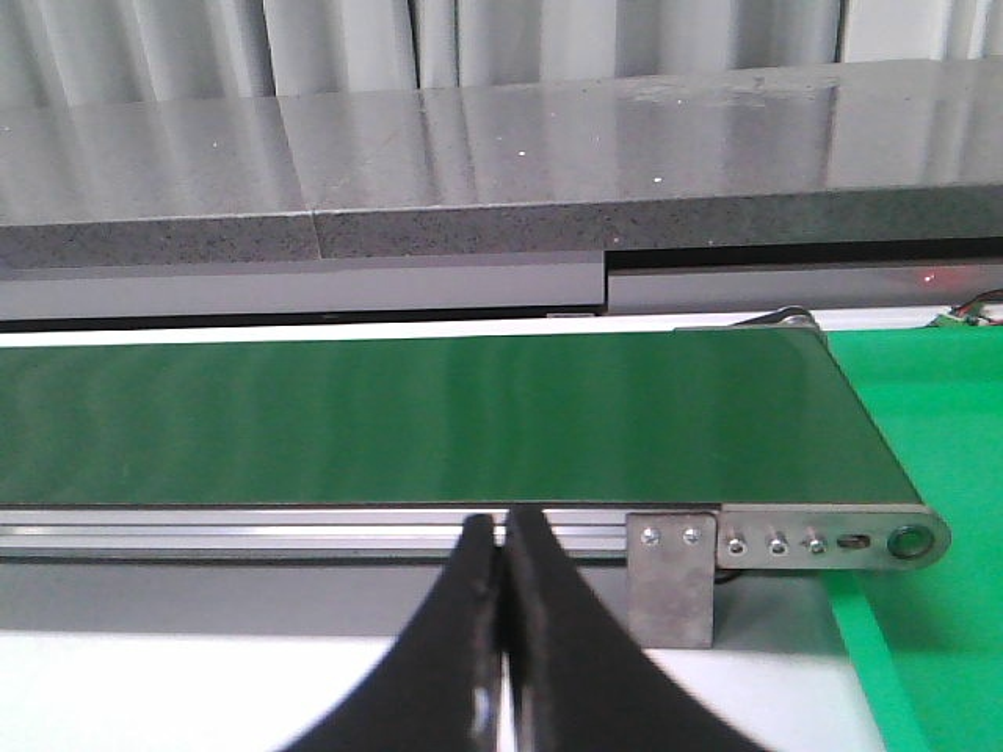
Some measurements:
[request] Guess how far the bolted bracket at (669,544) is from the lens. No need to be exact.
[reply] 12 in
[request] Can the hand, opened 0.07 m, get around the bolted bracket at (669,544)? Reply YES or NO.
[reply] YES
